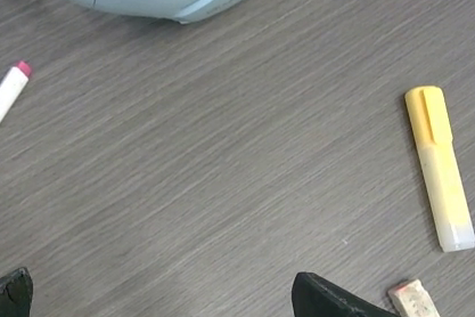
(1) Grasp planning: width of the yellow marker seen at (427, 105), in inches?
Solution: Somewhere near 0.9 inches.
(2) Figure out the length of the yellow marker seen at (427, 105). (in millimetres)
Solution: 115 millimetres.
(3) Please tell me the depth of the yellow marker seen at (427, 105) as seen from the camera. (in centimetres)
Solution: Maybe 30.7 centimetres.
